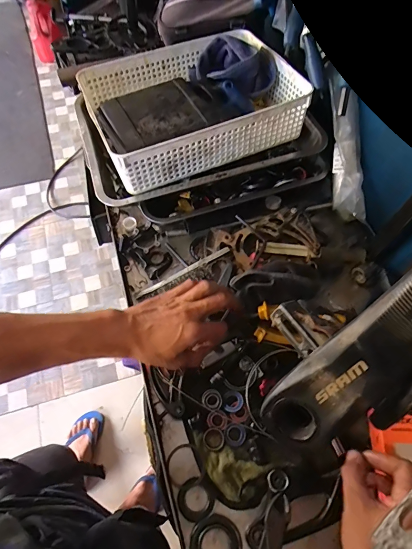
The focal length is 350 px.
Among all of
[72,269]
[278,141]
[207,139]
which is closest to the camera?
[207,139]

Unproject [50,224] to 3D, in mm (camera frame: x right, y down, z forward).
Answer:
(-702, -227, 1589)

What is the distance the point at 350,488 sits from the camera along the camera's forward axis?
14.28 inches

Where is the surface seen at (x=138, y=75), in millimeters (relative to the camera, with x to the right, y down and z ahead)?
(-120, -355, 626)

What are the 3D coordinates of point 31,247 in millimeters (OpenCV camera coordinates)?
(-768, -118, 1545)

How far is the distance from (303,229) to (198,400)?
1.023 ft

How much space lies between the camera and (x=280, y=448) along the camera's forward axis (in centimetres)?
46.5

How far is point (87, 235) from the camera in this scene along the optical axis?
1579mm

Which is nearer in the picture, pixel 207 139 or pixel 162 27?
pixel 207 139

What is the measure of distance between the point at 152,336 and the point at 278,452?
0.233 meters

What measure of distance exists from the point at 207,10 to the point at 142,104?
0.866ft

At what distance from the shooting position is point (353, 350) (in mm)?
201

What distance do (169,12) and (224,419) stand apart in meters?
0.715

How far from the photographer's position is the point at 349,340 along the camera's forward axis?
202 millimetres

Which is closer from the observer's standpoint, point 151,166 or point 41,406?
point 151,166

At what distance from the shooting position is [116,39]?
0.786 meters

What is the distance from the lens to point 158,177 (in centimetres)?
53.3

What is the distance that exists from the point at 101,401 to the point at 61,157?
121.4 centimetres

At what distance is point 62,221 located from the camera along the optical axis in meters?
1.613

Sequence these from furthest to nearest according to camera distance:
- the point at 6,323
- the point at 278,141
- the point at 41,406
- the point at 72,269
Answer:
the point at 72,269
the point at 41,406
the point at 278,141
the point at 6,323

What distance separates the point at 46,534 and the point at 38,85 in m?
2.212

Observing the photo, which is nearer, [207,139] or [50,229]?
[207,139]

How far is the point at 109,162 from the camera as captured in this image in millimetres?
600
